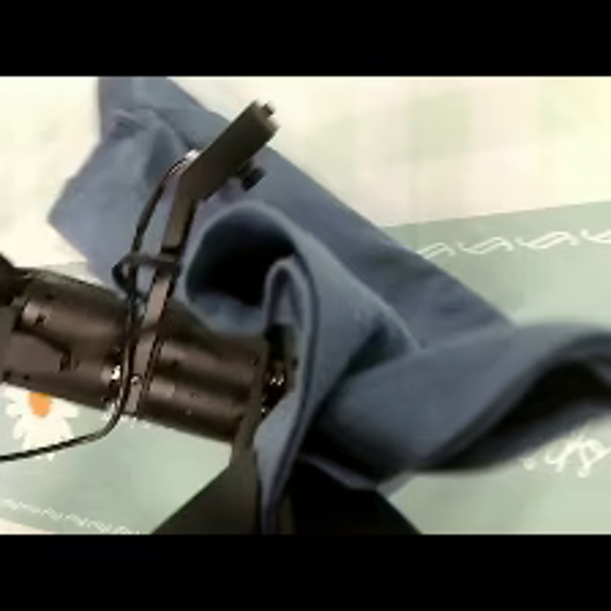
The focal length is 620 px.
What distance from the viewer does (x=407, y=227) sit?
0.408m

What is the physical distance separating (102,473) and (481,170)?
0.417 meters

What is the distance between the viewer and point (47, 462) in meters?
0.630

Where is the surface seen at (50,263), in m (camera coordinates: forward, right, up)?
(0.618, -0.212, 0.075)

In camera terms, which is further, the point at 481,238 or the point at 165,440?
the point at 165,440

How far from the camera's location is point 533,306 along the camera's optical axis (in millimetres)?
366

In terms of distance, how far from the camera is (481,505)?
38.7 centimetres

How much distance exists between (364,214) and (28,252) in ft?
1.228

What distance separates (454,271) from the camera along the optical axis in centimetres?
39.2

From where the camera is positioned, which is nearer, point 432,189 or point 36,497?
point 432,189

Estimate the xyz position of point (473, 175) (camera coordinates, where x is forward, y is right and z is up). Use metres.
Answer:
(0.383, 0.127, 0.100)

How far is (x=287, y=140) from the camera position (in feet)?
1.505

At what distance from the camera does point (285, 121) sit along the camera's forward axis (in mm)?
460

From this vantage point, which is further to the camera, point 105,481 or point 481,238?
point 105,481

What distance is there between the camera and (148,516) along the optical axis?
55.0 centimetres

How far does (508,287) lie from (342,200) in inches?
5.06

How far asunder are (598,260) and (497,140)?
9.2 centimetres

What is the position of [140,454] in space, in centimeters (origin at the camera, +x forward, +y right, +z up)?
(55.4, -11.1, -10.2)

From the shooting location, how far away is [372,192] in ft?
1.383

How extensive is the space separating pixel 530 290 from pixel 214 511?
29.0 centimetres

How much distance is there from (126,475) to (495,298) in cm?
35.6
